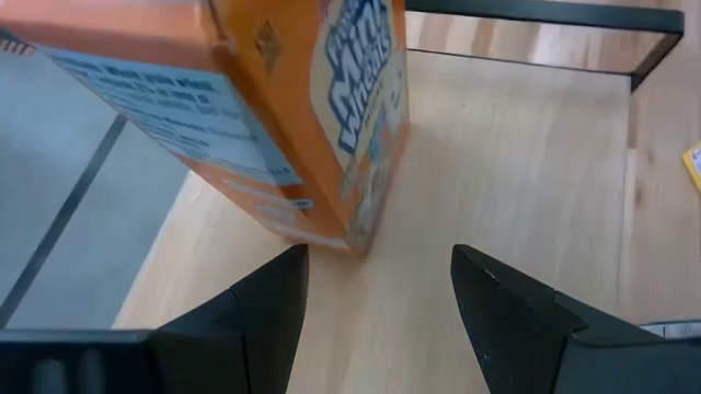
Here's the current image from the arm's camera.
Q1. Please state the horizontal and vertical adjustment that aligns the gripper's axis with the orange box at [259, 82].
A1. left: 2.3 cm, then up: 5.4 cm

